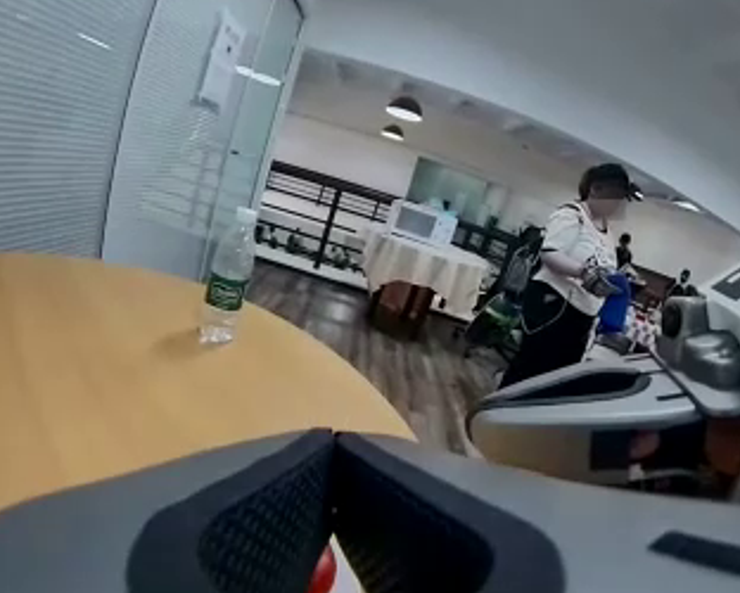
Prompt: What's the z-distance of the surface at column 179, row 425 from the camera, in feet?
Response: 1.2

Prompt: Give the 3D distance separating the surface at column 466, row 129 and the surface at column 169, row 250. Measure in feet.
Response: 11.8

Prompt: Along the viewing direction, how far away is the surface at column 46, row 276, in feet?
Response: 1.7

